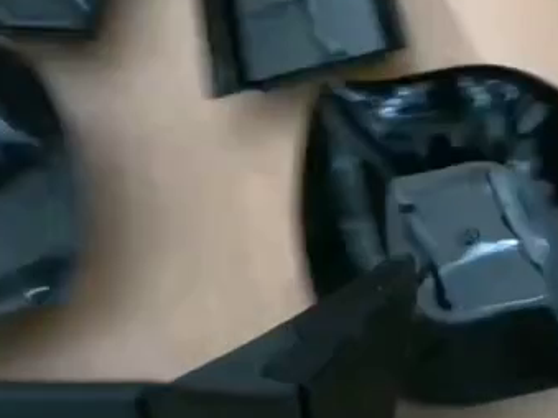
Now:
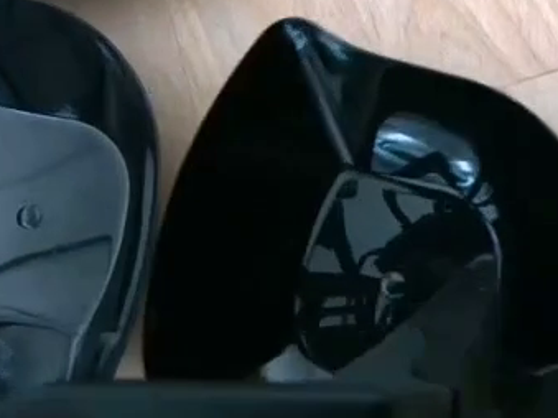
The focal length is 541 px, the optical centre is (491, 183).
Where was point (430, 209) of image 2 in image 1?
out of view
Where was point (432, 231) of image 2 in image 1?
out of view
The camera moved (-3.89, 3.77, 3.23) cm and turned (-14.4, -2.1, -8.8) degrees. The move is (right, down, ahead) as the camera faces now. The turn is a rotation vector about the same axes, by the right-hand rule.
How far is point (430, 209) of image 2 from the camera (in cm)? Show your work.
Same point in image 1: out of view, so can't triangulate
Estimated depth: about 11.7 cm
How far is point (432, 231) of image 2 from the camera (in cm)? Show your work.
Same point in image 1: out of view, so can't triangulate
Estimated depth: about 11.8 cm
